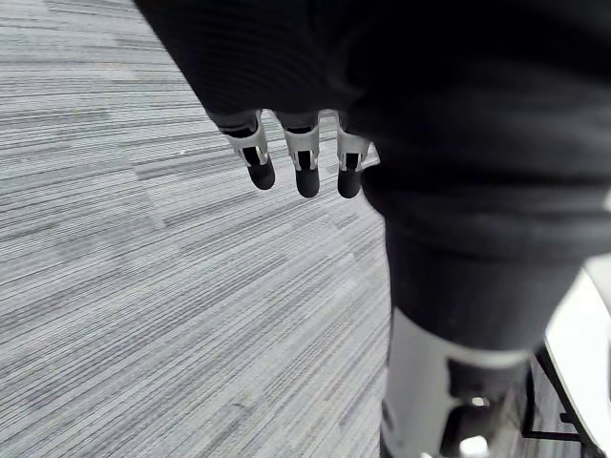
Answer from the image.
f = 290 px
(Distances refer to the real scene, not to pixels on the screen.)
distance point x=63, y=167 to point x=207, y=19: 57.8 cm.
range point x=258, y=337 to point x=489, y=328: 55.4 cm.
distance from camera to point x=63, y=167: 47.8 cm.
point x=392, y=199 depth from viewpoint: 6.5 cm.
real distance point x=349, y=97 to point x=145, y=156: 61.6 cm.
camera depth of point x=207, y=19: 6.0 cm.
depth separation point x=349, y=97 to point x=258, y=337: 50.5 cm.
